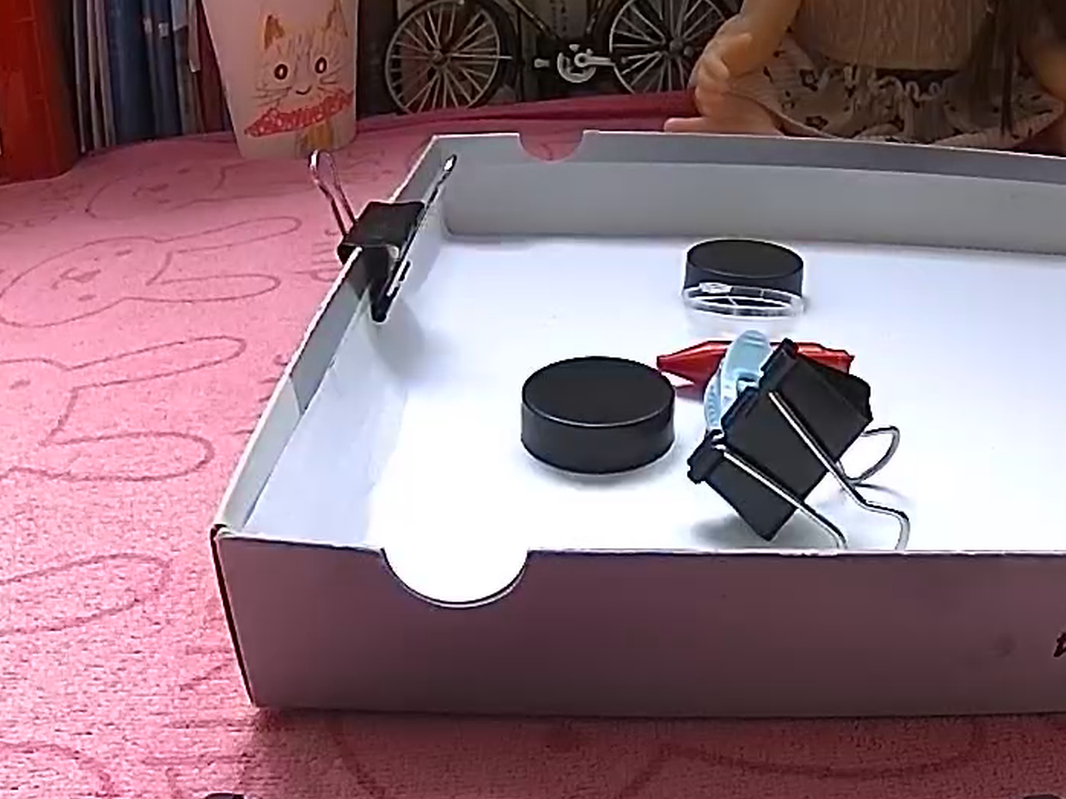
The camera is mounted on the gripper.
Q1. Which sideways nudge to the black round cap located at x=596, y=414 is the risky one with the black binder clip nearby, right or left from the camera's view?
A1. right

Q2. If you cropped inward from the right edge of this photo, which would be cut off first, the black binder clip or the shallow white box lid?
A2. the shallow white box lid

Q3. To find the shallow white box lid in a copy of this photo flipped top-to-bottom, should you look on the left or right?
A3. right

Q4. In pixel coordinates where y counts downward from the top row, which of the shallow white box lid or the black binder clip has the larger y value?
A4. the shallow white box lid

